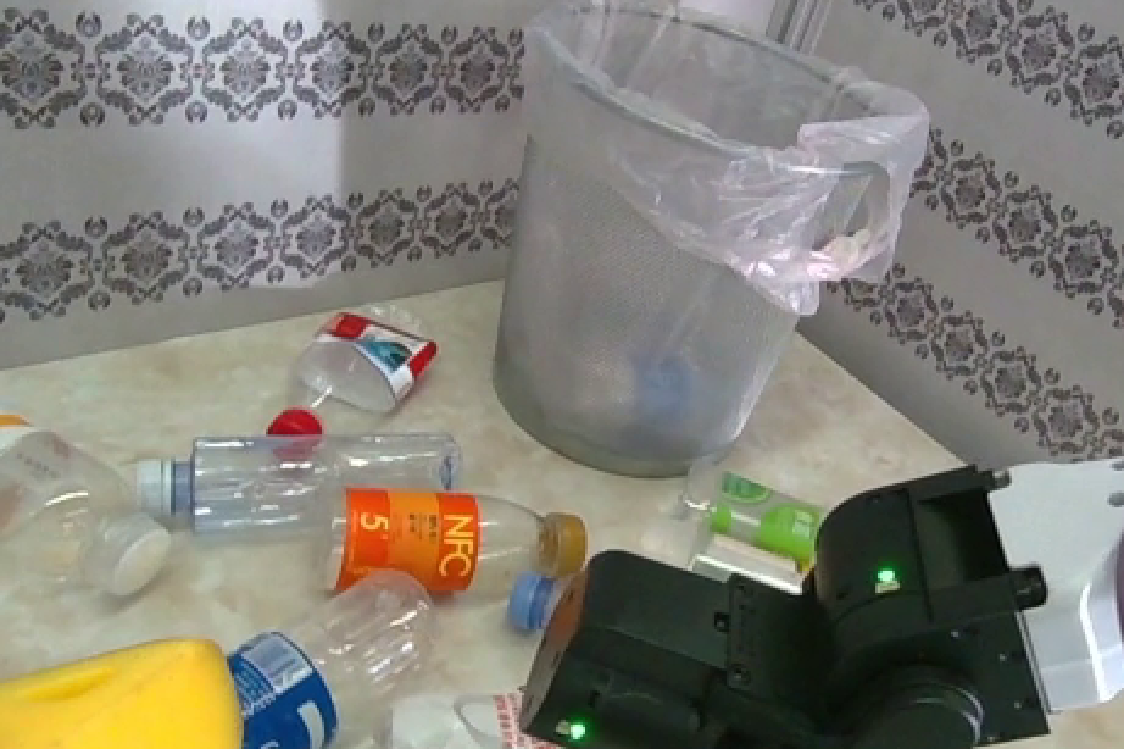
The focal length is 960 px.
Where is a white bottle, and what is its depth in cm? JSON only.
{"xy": [252, 489], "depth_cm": 55.4}
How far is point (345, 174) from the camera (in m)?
0.72
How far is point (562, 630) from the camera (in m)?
0.32
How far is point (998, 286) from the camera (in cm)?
87.1
